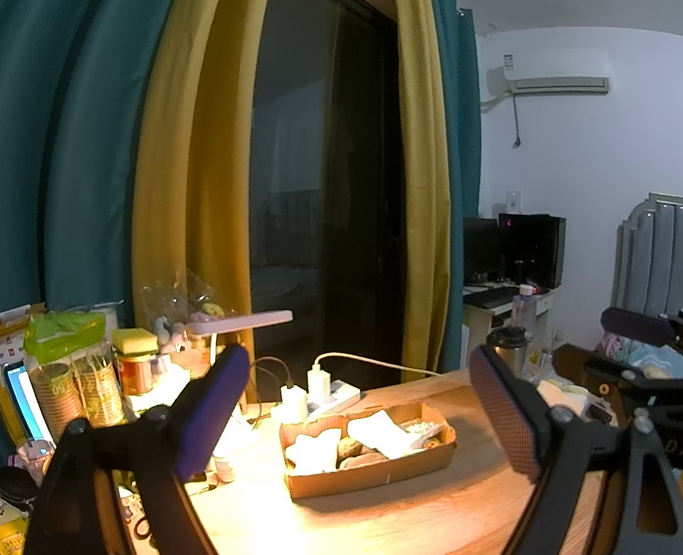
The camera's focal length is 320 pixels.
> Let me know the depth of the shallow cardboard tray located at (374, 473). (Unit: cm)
About 38.4 cm
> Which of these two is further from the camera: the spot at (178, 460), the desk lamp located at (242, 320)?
The desk lamp located at (242, 320)
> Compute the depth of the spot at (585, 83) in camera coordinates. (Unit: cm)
About 136.5 cm
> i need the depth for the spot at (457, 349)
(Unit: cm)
About 128.9 cm
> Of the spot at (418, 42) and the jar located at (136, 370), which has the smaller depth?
The jar located at (136, 370)
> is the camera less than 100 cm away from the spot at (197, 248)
Yes
